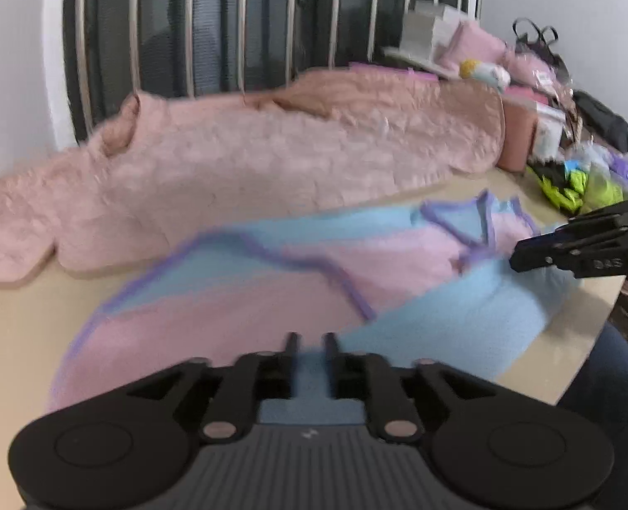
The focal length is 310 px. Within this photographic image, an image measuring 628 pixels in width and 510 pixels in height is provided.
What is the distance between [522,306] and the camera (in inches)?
8.38

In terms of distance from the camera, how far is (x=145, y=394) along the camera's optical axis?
70 mm

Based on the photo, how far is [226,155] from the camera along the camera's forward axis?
44.3 centimetres

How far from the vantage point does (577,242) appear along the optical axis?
7.27 inches

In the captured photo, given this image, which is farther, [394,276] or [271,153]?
[271,153]

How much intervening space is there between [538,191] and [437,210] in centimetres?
30.3

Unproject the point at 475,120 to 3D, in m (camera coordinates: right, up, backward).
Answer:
(0.318, 0.268, -0.514)

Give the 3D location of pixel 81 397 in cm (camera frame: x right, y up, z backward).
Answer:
(-14.7, -8.9, -14.0)

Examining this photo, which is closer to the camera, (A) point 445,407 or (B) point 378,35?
(A) point 445,407

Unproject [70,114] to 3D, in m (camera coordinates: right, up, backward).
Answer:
(-0.649, 0.384, -0.581)

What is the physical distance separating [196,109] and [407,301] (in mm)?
667

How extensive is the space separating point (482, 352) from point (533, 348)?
0.053 metres

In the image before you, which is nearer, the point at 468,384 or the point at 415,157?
the point at 468,384

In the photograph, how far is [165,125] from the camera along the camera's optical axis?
1.921 ft

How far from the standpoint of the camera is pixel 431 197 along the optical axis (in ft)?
1.210

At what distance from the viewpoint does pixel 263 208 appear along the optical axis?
0.310 meters

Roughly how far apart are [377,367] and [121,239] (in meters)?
0.265

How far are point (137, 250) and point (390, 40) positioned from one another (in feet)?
3.161

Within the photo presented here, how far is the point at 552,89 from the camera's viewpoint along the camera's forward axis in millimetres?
560

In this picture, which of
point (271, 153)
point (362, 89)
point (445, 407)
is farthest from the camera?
point (362, 89)

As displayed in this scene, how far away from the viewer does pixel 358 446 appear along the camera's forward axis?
5.4 cm

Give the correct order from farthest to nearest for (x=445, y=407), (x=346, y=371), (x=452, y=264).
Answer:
(x=452, y=264), (x=346, y=371), (x=445, y=407)

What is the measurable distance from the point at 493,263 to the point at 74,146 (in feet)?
3.145
